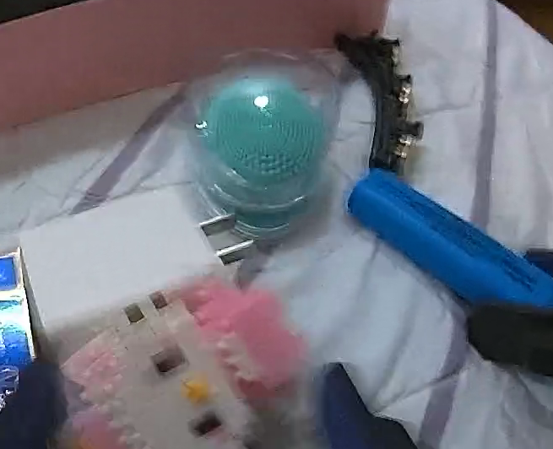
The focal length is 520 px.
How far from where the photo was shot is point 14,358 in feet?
0.375

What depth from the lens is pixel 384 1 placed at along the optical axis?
0.794ft

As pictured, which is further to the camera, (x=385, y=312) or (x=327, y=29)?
(x=327, y=29)

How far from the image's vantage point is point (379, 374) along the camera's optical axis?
139 millimetres

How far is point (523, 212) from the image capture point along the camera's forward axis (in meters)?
0.182

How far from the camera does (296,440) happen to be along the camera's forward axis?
0.407 feet

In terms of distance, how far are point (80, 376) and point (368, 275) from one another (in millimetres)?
91

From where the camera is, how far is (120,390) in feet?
0.341

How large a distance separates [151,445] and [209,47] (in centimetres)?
16.8

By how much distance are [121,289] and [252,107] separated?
77 millimetres

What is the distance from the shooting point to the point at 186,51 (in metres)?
0.210

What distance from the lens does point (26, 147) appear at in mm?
181

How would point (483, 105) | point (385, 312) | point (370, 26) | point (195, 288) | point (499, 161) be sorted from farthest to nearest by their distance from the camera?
point (370, 26), point (483, 105), point (499, 161), point (385, 312), point (195, 288)

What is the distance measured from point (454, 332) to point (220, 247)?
0.077 meters

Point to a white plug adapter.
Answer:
(111, 265)

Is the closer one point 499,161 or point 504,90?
point 499,161

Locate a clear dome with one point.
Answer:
(262, 138)

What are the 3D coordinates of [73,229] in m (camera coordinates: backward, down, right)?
(-0.136, 0.001, -0.056)

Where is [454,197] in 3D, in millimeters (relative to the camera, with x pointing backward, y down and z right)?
(-182, -10, 65)
